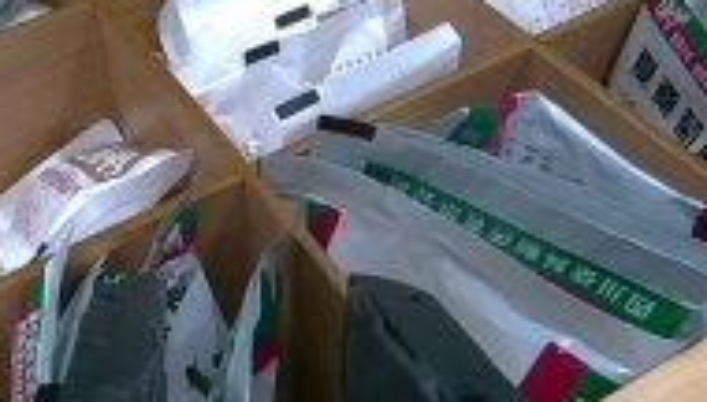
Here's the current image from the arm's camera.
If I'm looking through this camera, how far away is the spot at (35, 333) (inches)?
4.8 inches
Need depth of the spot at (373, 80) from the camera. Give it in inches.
6.9 inches
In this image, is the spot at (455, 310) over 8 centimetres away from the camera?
yes
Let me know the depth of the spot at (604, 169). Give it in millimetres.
163 millimetres
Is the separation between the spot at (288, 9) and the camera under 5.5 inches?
no
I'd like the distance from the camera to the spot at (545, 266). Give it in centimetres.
15.2 centimetres
